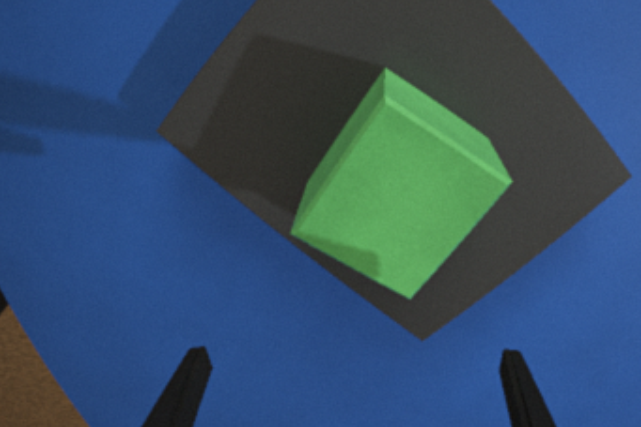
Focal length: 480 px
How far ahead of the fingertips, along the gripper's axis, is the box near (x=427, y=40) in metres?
0.074
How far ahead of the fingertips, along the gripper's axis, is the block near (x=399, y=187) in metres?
0.033
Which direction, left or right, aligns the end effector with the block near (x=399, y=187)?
right
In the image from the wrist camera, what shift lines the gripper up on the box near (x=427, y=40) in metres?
right 0.023 / up 0.070
